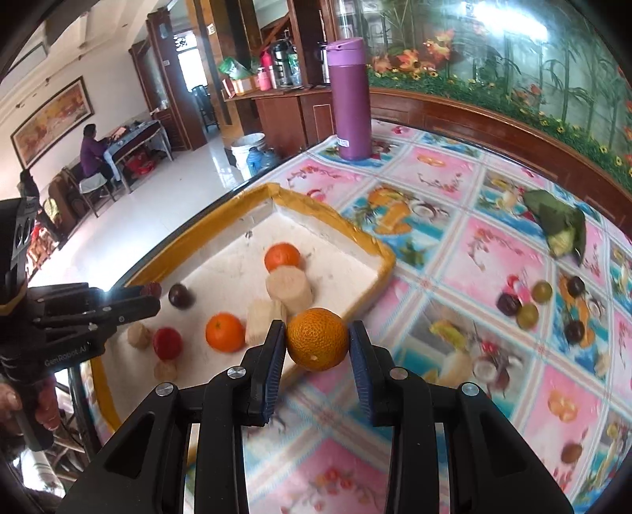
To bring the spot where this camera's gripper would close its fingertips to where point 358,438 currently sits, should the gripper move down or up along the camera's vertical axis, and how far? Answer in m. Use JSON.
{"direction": "down", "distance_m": 0.088}

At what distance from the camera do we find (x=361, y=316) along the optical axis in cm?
20.5

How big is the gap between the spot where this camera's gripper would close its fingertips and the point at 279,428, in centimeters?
9.3

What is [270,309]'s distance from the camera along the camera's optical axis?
0.19 m

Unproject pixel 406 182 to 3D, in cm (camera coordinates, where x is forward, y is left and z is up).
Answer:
(33.2, -13.9, 12.3)

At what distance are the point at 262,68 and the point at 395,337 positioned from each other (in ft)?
6.01

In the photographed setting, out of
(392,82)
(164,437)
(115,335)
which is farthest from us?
(392,82)

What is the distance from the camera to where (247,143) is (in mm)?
1751

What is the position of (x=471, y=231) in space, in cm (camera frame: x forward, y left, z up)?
(25.0, -19.1, 3.9)

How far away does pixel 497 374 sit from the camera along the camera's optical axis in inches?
5.67

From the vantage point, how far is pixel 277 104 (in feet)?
4.15

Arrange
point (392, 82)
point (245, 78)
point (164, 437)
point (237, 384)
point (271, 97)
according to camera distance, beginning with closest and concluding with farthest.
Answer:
point (164, 437) < point (237, 384) < point (392, 82) < point (271, 97) < point (245, 78)

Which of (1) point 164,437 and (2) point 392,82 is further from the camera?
(2) point 392,82

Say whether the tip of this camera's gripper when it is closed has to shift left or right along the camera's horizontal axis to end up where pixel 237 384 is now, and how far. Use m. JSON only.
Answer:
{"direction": "left", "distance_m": 0.026}

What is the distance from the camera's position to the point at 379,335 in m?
0.19

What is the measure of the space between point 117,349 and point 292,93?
56.94 inches

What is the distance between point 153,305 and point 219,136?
395.7 centimetres

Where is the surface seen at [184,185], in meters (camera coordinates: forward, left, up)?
(2.250, 1.390, 0.846)

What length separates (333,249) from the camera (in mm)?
254

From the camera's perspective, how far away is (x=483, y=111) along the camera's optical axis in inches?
27.82

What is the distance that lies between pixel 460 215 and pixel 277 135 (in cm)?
152.3

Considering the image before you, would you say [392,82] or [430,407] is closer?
[430,407]

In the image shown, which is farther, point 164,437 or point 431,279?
point 431,279

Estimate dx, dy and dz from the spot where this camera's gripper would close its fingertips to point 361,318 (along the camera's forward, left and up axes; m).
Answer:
(0.075, -0.040, -0.010)

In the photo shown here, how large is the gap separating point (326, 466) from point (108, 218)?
3478 mm

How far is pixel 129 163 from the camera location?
274.9 cm

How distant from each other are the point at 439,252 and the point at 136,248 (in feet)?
7.15
